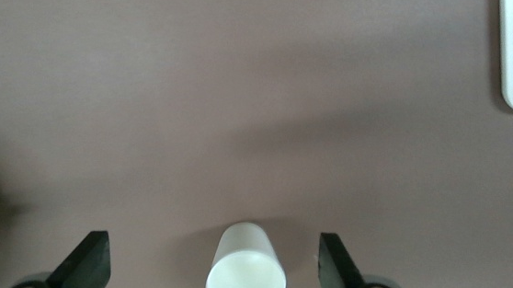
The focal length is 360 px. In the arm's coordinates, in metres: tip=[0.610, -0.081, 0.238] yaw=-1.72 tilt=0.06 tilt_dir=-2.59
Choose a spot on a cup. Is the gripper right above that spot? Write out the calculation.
Cup: at (246, 279)
Going straight down, the gripper lands at: (219, 143)
Offset right in the picture ~ 0.024 m
Offset up in the picture ~ -0.119 m
Picture right, in the arm's axes = (cos(yaw), sin(yaw)) = (cos(-1.72), sin(-1.72)) = (-0.149, -0.989)
Picture up, in the arm's axes = (-sin(yaw), cos(yaw)) = (0.989, -0.149)
Move = offset right * picture right + offset up * picture up = 0.024 * (-0.149, -0.989) + (-0.119) * (0.989, -0.149) = (-0.121, -0.006) m
Goal = tip + move = (0.610, -0.081) + (-0.121, -0.006) = (0.489, -0.087) m
Length of the move = sqrt((-0.121)**2 + (-0.006)**2) = 0.121 m
Lined up (within 0.02 m)? 0.121 >= 0.02, so no
